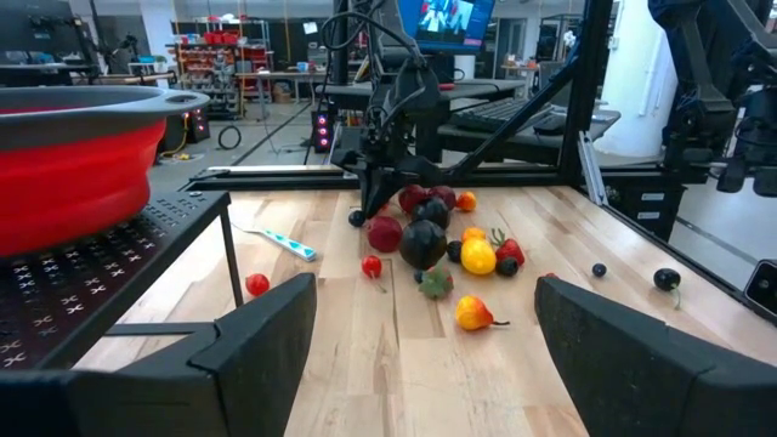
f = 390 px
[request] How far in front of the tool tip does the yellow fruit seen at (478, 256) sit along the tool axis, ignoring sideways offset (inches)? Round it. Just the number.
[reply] 13
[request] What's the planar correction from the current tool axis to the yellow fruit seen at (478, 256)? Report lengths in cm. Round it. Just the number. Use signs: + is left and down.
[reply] -9, 14
